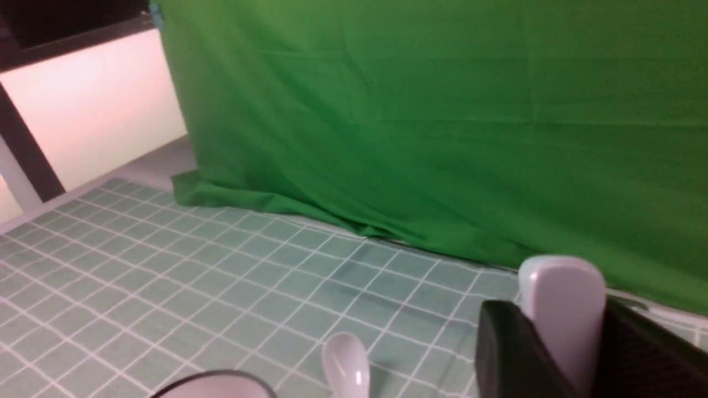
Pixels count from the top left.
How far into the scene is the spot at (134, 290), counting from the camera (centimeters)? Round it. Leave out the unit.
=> 57
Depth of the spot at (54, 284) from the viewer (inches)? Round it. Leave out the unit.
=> 24
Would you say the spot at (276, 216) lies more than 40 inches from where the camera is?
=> nope
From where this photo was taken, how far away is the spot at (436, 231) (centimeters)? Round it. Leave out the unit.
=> 56
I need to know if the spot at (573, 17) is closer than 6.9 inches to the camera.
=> nope
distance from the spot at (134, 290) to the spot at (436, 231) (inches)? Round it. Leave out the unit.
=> 14
